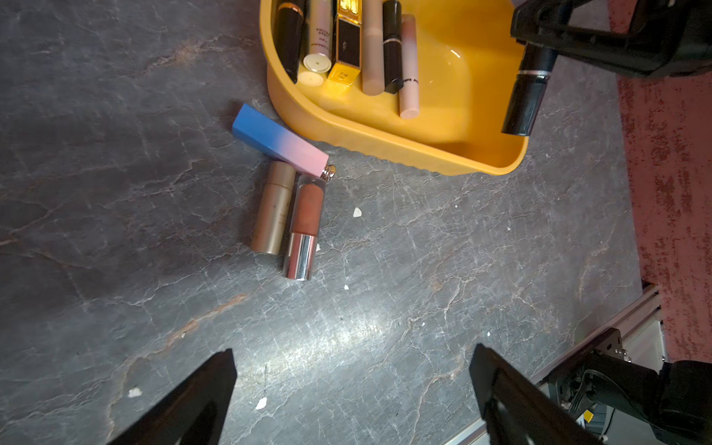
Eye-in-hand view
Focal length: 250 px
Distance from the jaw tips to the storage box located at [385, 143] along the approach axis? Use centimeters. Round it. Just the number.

12

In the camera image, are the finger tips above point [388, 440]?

yes

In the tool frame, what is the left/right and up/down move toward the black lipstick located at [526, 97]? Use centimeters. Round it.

right by 12 and up by 8

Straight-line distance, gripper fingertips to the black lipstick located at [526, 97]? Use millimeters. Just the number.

200

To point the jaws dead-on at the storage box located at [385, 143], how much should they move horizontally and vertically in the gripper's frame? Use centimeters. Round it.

right by 2 and up by 5

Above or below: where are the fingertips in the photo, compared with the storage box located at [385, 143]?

below

